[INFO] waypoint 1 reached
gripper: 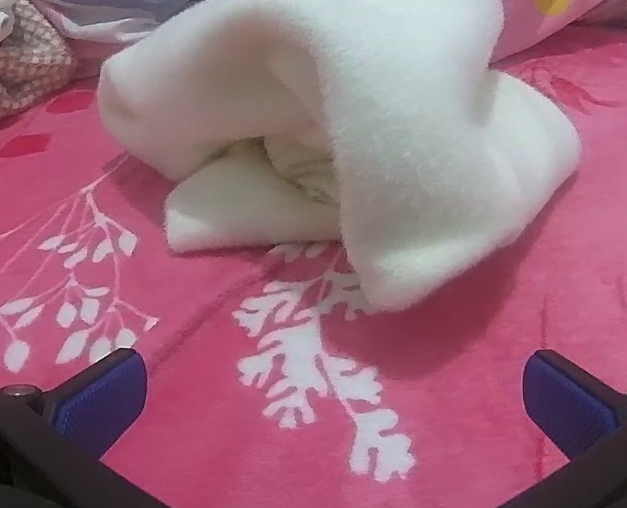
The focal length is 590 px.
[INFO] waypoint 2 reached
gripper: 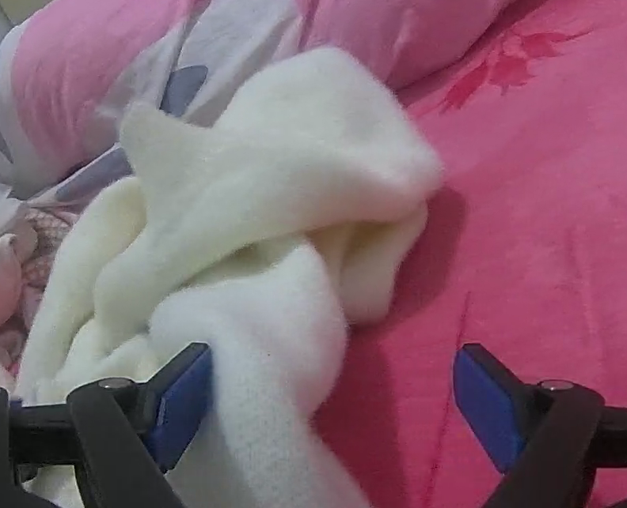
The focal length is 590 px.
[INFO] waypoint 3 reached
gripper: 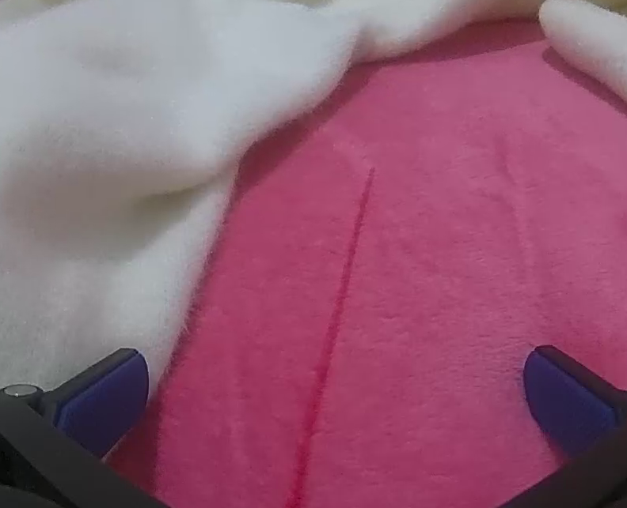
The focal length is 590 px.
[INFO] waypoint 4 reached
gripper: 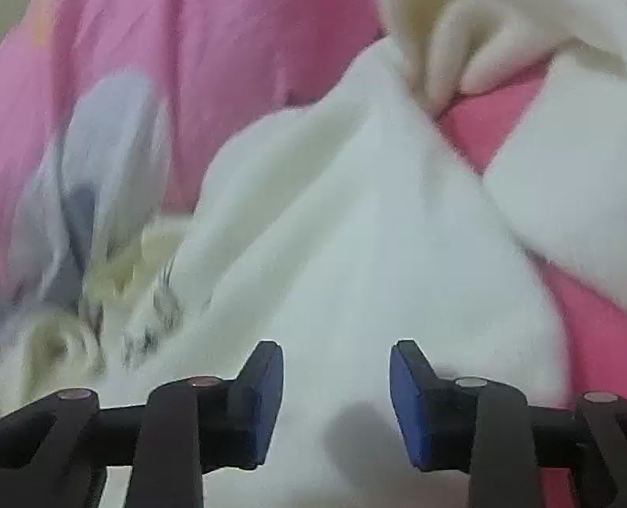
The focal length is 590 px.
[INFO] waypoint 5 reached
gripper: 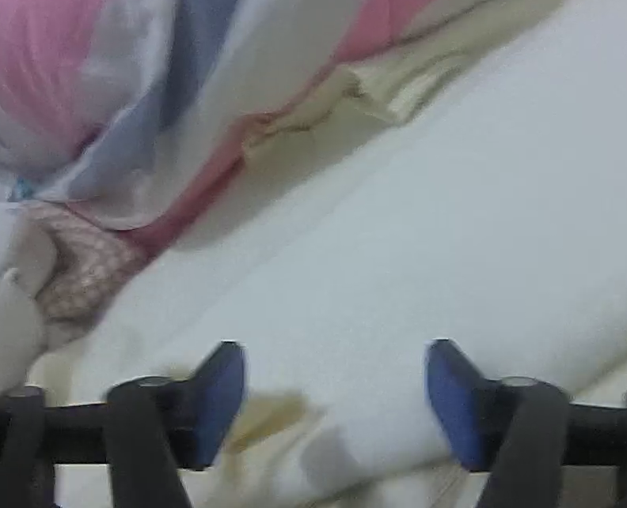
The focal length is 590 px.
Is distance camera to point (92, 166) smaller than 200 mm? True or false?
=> False
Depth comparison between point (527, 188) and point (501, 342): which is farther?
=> Point (527, 188)
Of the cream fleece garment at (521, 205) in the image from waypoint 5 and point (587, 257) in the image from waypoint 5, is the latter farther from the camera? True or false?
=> False
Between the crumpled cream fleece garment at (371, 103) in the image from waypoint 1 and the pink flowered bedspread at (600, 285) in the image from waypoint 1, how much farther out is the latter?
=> 82 mm
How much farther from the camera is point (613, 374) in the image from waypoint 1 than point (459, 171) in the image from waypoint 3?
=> 51 mm
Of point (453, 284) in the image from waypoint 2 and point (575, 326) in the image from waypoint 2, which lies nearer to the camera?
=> Point (575, 326) in the image from waypoint 2
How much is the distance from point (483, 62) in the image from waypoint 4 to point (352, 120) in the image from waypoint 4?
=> 84 mm
